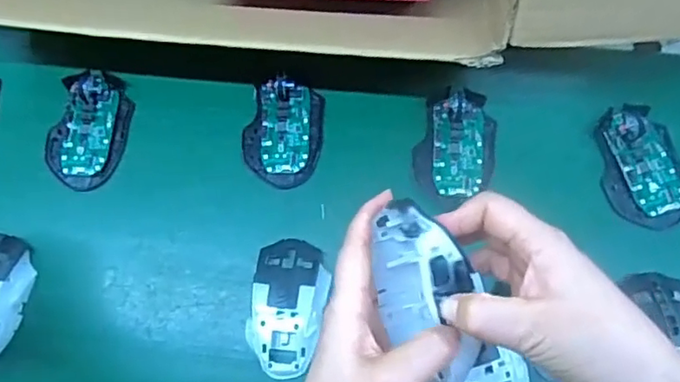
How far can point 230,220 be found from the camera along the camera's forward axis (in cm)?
53.8

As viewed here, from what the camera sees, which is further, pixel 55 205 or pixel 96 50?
pixel 96 50

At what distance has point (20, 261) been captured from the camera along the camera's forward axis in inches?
20.86

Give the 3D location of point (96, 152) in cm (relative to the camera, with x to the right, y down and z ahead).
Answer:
(-23.3, -3.7, 56.0)

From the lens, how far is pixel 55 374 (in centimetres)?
52.3

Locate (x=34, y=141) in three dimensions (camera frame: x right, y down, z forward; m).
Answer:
(-0.299, -0.048, 0.571)

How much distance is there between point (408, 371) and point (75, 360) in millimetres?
374

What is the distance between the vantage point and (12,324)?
0.52m

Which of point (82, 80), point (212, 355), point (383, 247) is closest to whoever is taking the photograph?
point (383, 247)

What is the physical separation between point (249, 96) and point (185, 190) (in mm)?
111

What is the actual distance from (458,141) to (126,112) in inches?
12.76

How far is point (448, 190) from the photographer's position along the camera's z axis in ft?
1.76

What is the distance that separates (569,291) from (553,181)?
0.29m

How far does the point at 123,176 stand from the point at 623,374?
1.500 feet

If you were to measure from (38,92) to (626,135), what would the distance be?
56.8 cm

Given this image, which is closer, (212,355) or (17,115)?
(212,355)

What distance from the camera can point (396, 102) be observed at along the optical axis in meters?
0.57

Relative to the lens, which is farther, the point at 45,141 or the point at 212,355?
the point at 45,141

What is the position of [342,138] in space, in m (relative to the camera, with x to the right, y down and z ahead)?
(0.002, -0.051, 0.566)

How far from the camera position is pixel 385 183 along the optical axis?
0.55 meters

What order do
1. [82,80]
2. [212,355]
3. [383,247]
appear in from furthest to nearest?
[82,80]
[212,355]
[383,247]

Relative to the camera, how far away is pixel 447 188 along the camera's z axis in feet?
1.77

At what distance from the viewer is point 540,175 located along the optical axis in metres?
0.55
